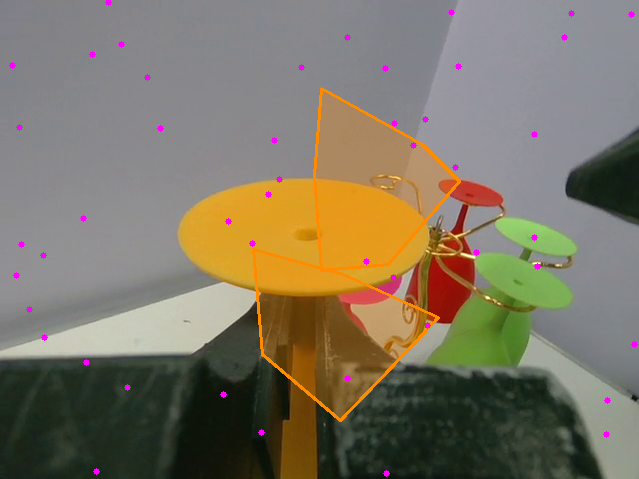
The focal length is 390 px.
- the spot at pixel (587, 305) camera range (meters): 0.788
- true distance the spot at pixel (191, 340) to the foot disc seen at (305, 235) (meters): 0.586
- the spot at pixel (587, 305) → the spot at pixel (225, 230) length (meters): 0.888
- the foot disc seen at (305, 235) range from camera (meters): 0.123
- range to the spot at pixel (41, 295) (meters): 0.604
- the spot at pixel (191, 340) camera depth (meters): 0.643
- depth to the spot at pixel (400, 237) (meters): 0.118
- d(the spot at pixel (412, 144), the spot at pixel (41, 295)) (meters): 0.870
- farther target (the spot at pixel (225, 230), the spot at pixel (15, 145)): spot at pixel (15, 145)
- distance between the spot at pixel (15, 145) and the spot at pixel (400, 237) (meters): 0.562
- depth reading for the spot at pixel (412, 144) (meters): 1.030
